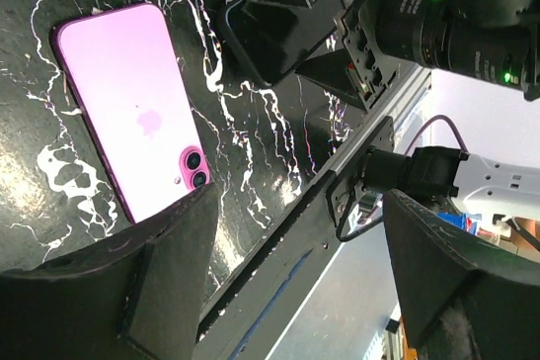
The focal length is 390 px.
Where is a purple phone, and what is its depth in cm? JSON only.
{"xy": [115, 53], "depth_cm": 23.2}
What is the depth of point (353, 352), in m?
0.696
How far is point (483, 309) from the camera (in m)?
0.068
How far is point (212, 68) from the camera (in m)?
0.307
